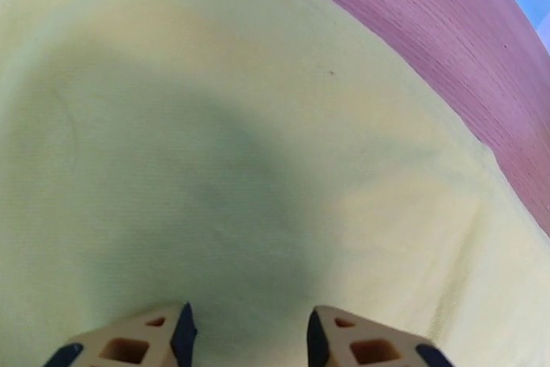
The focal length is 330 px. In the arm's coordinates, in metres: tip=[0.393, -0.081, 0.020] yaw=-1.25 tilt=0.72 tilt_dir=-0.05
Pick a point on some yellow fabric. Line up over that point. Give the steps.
Yellow fabric: at (181, 128)
Where the gripper would land: (250, 311)
Error right in the image ≈ -0.023 m
Error up in the image ≈ 0.059 m
Image right, in the arm's axes = (cos(yaw), sin(yaw)) = (cos(-1.25), sin(-1.25)) = (0.315, -0.949)
Image up, in the arm's axes = (-sin(yaw), cos(yaw)) = (0.949, 0.315)
Move = error right * image right + error up * image up = -0.023 * (0.315, -0.949) + 0.059 * (0.949, 0.315) = (0.049, 0.040) m
Goal = tip + move = (0.393, -0.081) + (0.049, 0.040) = (0.442, -0.041) m
Distance to move = sqrt(0.049^2 + 0.040^2) = 0.063 m
Lined up before moving (within 0.02 m)? 0.063 >= 0.02, so no
